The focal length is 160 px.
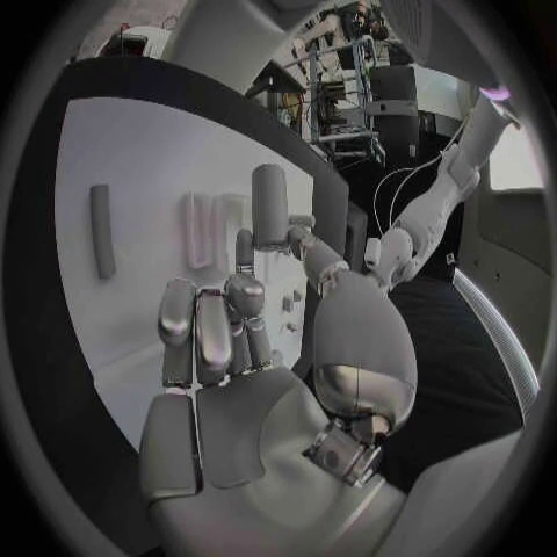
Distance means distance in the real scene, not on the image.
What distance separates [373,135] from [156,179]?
3.694ft

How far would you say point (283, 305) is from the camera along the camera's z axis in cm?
28.0

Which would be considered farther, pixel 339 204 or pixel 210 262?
pixel 339 204

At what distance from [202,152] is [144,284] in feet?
0.368

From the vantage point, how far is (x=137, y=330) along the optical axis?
102 millimetres

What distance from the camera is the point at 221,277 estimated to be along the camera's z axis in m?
0.171

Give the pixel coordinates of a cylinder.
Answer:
(269, 208)

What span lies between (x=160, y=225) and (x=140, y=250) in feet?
0.078

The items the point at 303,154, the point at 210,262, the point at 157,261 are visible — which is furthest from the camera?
the point at 303,154

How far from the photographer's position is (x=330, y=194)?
1.411 ft

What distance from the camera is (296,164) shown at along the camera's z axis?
264 millimetres

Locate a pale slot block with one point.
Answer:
[203, 228]

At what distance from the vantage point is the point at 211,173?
138mm

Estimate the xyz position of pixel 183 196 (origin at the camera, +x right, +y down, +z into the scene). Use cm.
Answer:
(-8.2, -5.9, 12.1)

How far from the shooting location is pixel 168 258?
0.392ft

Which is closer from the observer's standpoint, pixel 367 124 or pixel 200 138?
pixel 200 138

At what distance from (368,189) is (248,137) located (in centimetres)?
291.0

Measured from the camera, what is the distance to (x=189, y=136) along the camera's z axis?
0.361 feet

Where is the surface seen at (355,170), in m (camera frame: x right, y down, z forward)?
(1.460, -1.540, 2.325)
